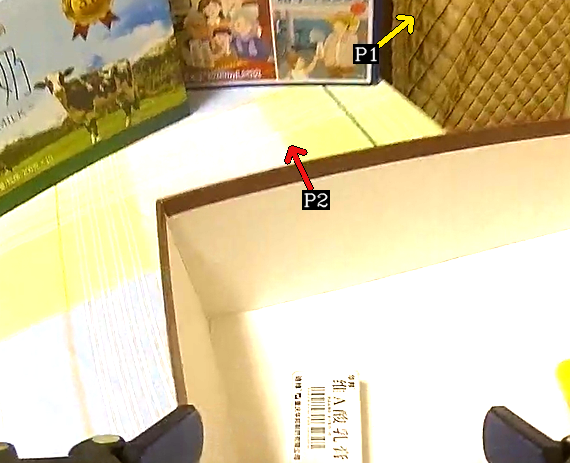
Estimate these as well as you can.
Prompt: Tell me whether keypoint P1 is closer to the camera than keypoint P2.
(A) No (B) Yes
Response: A

